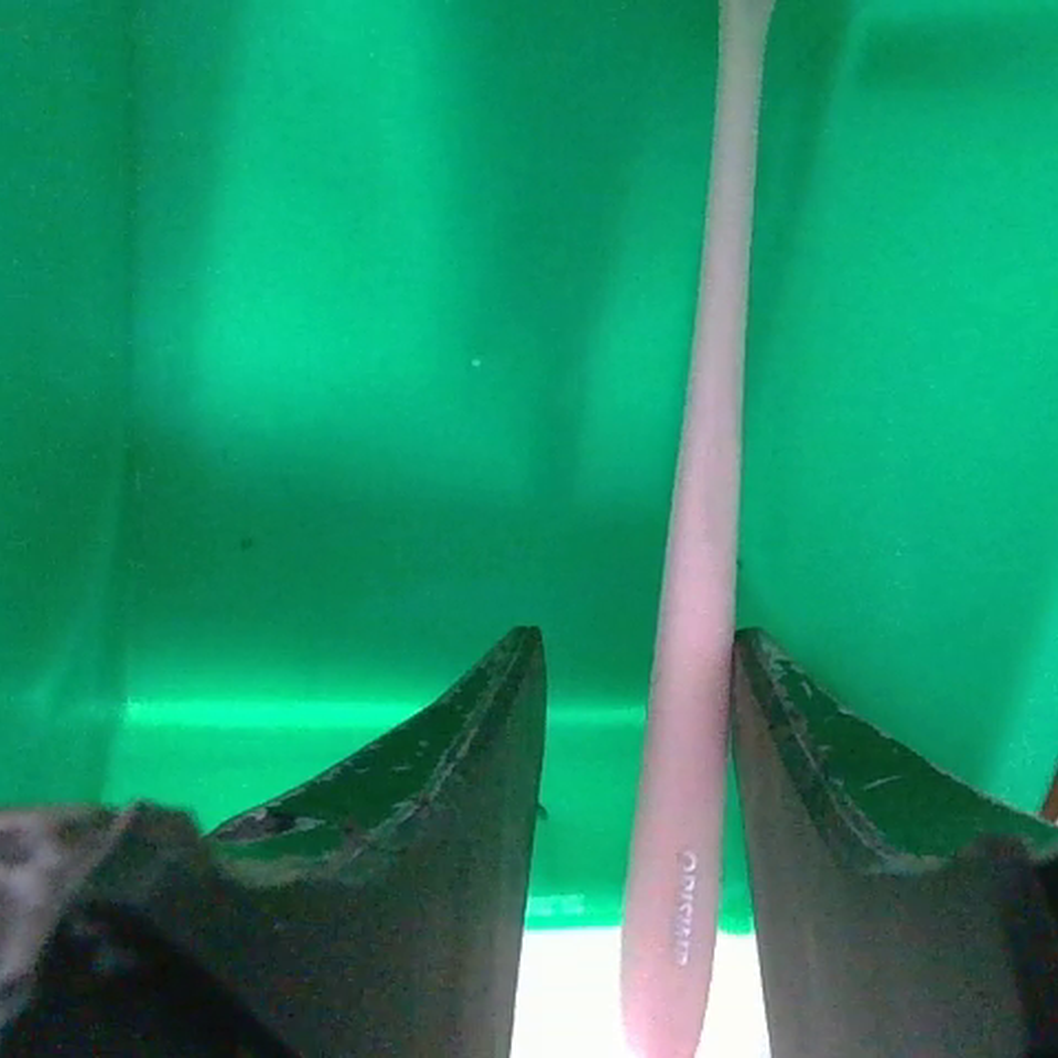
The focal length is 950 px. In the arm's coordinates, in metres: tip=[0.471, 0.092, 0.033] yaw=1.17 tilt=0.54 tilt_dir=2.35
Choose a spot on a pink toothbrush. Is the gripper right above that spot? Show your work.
Pink toothbrush: pixel (673, 887)
Going straight down, the gripper lands at: (634, 642)
Offset right in the picture ≈ -0.001 m
Offset up in the picture ≈ -0.023 m
Picture right, in the arm's axes = (cos(yaw), sin(yaw)) = (cos(1.17), sin(1.17)) = (0.390, 0.921)
Picture up, in the arm's axes = (-sin(yaw), cos(yaw)) = (-0.921, 0.390)
Move = offset right * picture right + offset up * picture up = -0.001 * (0.390, 0.921) + (-0.023) * (-0.921, 0.390) = (0.021, -0.010) m
Target = tip + move = (0.471, 0.092) + (0.021, -0.010) = (0.492, 0.082) m
Length of the move = sqrt(0.021^2 + (-0.010)^2) = 0.023 m
Lined up (within 0.02 m)? 0.023 >= 0.02, so no
